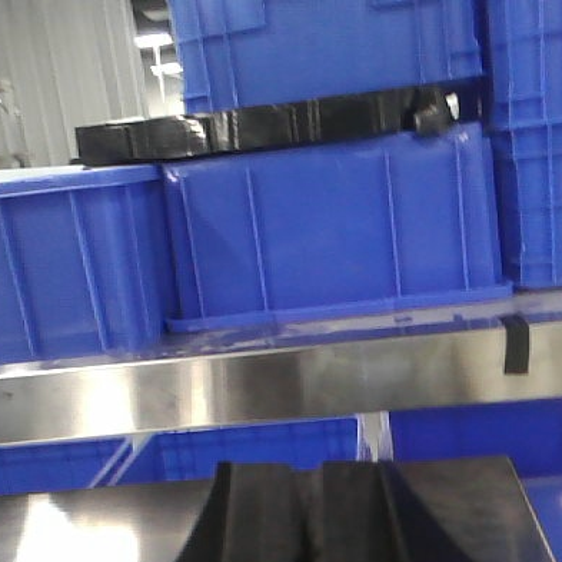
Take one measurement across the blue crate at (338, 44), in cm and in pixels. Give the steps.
Actual size ≈ 29.1 cm
Endpoints: (180, 56), (475, 35)
Size in the image = √((475 − 180)² + (56 − 35)²) = 296 px
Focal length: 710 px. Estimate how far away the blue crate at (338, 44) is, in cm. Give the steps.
Depth = focal length × actual size / size in the image = 710 × 29.1 / 296 = 69.8 cm
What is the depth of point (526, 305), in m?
0.62
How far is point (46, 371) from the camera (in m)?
0.57
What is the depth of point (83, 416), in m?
0.56
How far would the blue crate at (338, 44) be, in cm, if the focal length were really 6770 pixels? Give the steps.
Depth = focal length × actual size / size in the image = 6770 × 29.1 / 296 = 665.6 cm
